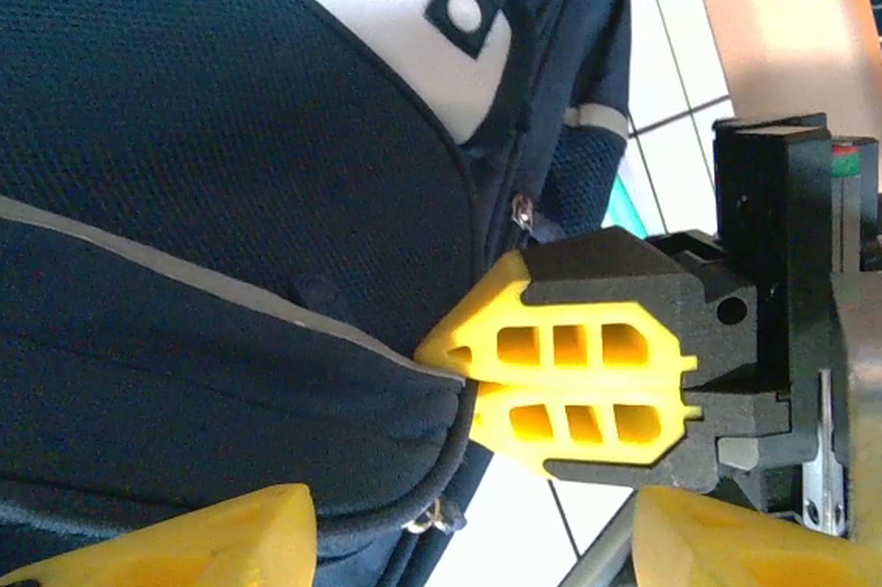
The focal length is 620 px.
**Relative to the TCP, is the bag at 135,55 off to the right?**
No

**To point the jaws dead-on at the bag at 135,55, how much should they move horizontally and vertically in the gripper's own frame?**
7.6 centimeters to the left / 5.9 centimeters up

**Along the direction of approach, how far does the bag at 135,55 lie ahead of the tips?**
About 7.8 centimeters

